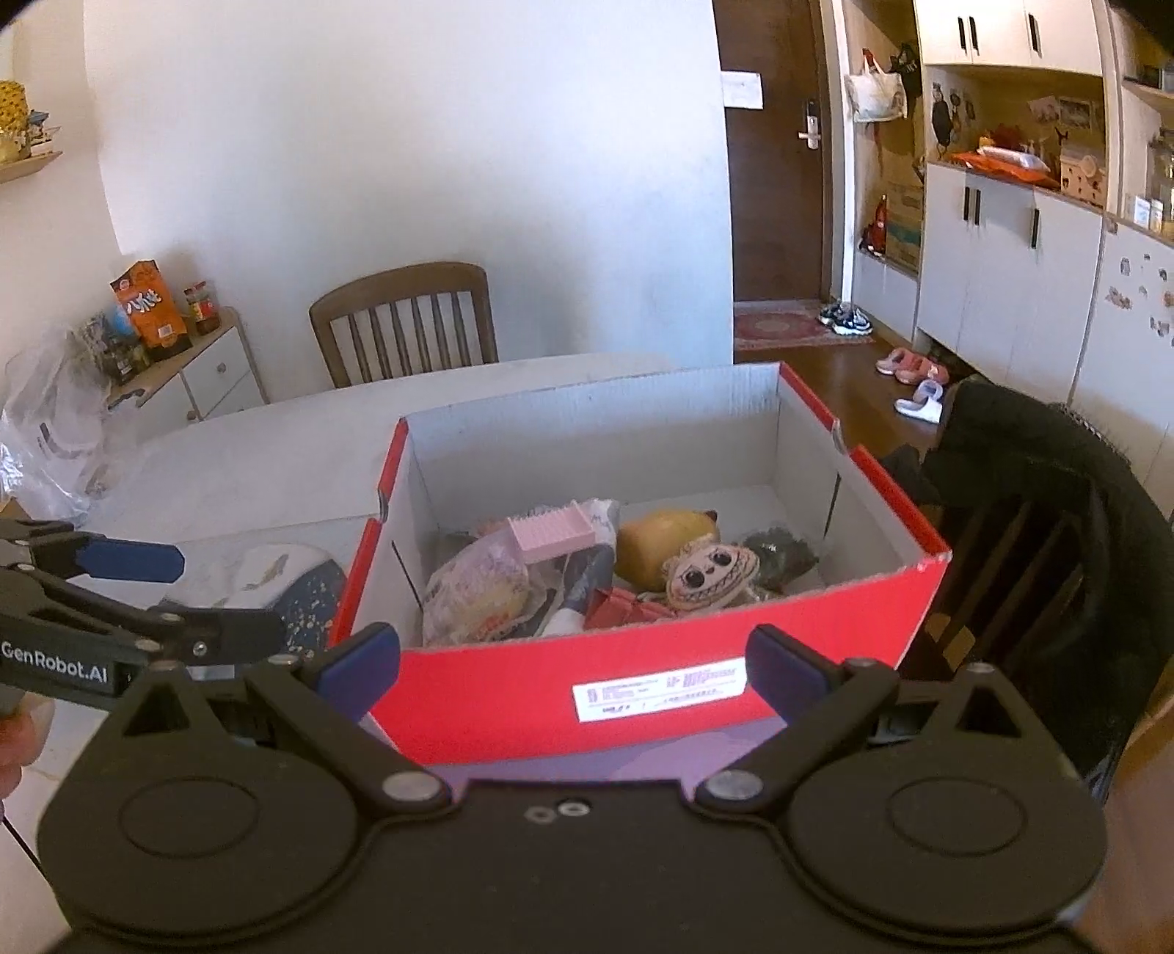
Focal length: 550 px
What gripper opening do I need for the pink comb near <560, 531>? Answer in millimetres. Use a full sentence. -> For the pink comb near <560, 531>, the width is 44 mm.
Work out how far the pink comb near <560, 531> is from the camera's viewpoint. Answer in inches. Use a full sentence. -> The depth of the pink comb near <560, 531> is 12.2 in.
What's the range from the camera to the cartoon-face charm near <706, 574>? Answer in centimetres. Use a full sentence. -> In this image, the depth of the cartoon-face charm near <706, 574> is roughly 27.7 cm.
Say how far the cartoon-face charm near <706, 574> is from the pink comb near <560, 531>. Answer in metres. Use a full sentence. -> The distance separating the cartoon-face charm near <706, 574> and the pink comb near <560, 531> is roughly 0.086 m.
